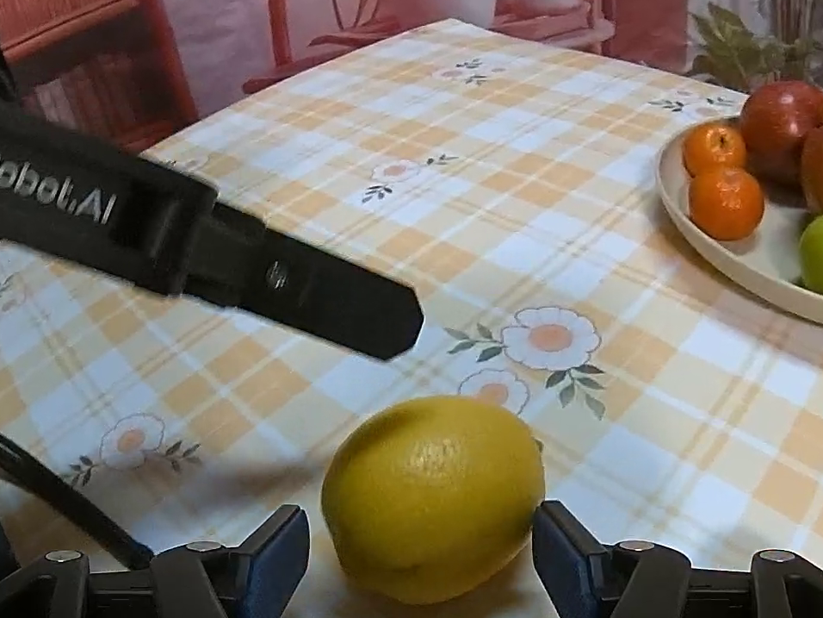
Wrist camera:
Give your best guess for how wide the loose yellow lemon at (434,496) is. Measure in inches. 2.0
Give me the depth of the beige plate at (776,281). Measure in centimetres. 22.9
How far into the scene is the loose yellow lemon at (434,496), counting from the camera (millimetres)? 134
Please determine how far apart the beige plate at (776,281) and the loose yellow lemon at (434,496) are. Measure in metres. 0.181
